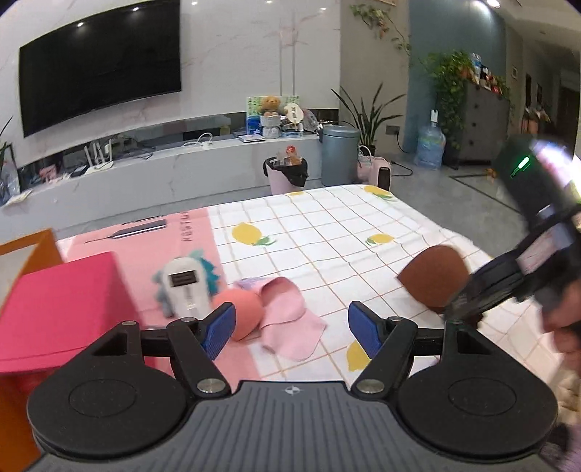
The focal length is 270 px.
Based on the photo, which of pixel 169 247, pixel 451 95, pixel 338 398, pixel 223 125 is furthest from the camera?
pixel 451 95

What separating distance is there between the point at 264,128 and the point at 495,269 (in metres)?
1.793

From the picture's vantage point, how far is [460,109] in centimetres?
207.7

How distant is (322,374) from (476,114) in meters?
3.067

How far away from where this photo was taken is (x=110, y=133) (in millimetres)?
1365

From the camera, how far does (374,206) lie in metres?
0.525

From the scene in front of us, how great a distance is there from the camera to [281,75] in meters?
1.637

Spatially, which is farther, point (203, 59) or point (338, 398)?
point (203, 59)

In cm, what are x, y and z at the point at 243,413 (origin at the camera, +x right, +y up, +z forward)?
(-1.1, -3.8, 5.1)

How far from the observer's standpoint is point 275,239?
426 mm

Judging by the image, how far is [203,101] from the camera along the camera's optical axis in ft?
5.023

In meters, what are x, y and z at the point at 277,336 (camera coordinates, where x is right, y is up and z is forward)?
(-0.016, -0.094, 0.264)

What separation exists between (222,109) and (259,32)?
0.616m

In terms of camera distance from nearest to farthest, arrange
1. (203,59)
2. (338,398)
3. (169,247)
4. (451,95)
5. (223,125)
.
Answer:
1. (338,398)
2. (169,247)
3. (203,59)
4. (223,125)
5. (451,95)

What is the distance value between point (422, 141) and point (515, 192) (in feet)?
8.371

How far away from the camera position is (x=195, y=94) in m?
1.485

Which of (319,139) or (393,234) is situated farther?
(319,139)

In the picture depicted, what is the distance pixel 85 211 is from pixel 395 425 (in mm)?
1839

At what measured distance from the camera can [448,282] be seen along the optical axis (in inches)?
9.12

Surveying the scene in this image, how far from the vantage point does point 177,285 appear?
0.939 ft

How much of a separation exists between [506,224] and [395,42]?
178.5 centimetres

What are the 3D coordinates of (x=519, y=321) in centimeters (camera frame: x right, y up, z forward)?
(29.7, -10.1, 25.0)
